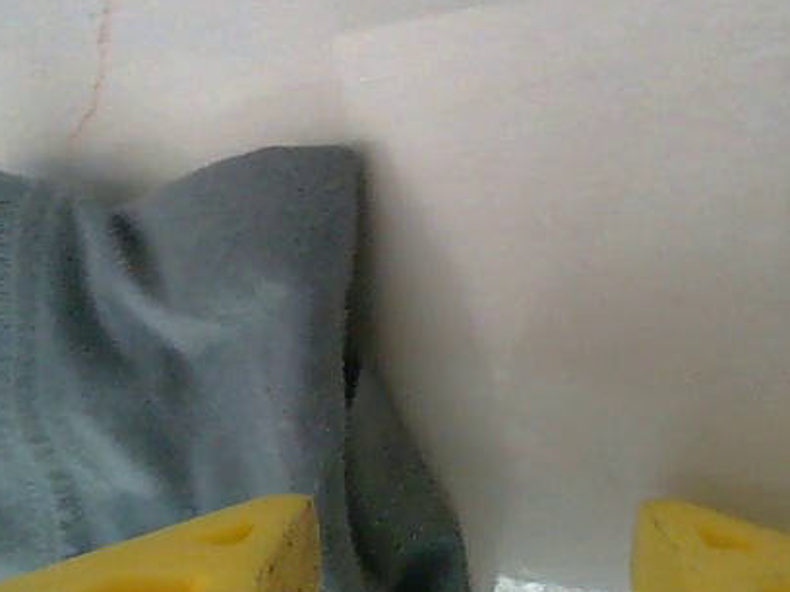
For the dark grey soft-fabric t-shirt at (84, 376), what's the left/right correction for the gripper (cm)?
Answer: left: 6.4 centimeters
